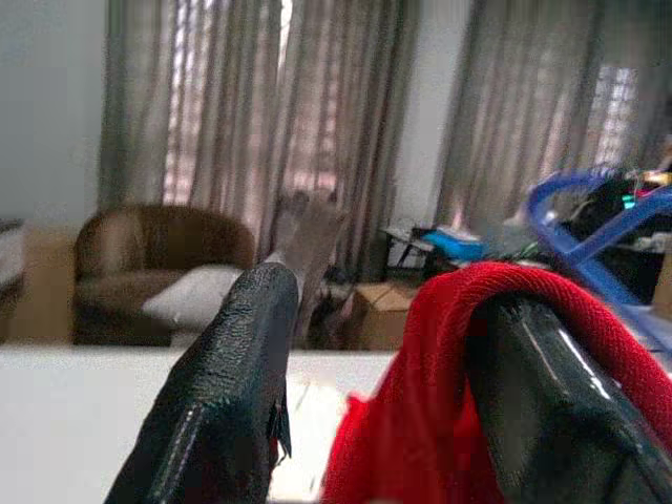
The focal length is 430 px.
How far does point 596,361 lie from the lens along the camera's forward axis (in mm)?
68

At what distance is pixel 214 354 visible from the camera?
0.063 metres

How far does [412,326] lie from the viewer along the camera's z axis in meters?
0.090

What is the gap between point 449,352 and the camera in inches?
3.19

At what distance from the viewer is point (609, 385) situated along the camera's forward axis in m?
0.063

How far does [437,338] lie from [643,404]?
3.3 cm

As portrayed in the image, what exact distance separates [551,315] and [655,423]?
2.7 centimetres

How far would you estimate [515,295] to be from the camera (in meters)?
0.076

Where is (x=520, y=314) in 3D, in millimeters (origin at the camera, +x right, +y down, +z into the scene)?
(32, 11, 74)

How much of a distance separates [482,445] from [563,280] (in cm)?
3.6

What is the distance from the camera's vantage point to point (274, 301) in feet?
0.257

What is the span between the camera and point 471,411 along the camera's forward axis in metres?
0.081

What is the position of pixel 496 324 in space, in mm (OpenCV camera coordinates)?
(28, 13, 77)

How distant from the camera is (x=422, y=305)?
0.088m

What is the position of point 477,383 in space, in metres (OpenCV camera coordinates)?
(0.026, 0.024, 0.078)

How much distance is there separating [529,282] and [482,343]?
0.049 feet
